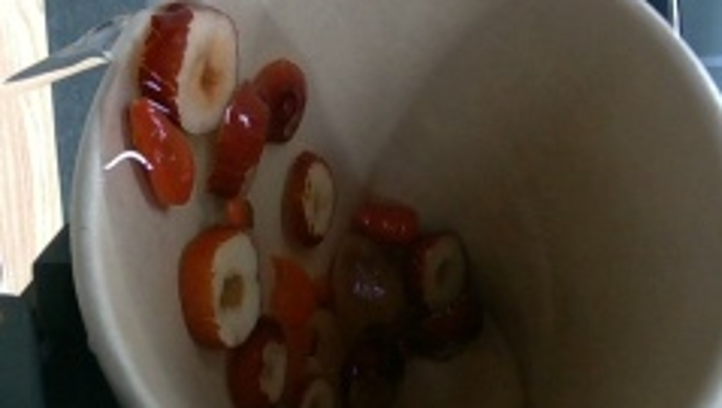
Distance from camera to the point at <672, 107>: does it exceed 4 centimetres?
Yes

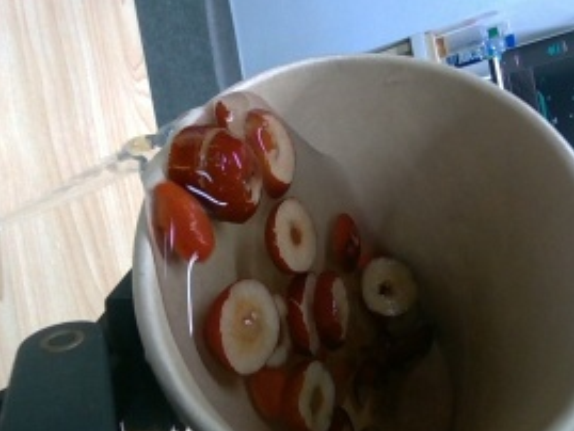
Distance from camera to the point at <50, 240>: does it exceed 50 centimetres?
No

